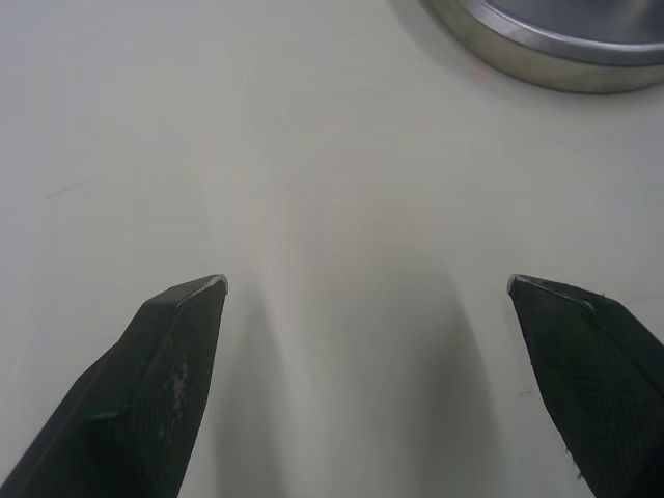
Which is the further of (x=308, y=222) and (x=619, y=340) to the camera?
(x=308, y=222)

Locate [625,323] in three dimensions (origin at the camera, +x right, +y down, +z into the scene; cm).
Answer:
(4.9, 1.3, 6.9)

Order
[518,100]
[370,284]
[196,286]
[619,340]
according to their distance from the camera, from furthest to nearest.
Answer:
[518,100] > [370,284] > [196,286] > [619,340]

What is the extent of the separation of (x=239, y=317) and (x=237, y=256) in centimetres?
1.8

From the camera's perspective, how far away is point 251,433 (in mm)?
102

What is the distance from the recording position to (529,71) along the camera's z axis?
13.9cm

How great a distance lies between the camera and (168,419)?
0.214ft

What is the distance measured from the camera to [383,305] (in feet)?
0.373

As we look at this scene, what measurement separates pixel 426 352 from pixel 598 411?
0.045 meters

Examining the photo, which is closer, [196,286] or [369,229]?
[196,286]

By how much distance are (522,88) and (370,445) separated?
0.409ft

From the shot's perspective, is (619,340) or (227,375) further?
(227,375)

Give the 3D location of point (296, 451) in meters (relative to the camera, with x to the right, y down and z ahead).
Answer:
(-0.010, 0.050, 0.100)

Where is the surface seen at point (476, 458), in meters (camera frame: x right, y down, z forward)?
(0.034, 0.051, 0.099)

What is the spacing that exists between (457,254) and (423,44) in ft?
0.263

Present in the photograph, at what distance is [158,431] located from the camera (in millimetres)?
62

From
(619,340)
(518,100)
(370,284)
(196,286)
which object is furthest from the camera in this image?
(518,100)

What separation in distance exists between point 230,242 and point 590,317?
0.303 ft

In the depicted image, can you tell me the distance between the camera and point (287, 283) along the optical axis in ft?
0.382

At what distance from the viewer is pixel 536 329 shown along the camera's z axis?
88 millimetres

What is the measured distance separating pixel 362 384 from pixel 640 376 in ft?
0.204

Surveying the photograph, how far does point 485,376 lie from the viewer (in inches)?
4.18

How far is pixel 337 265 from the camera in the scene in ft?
0.388
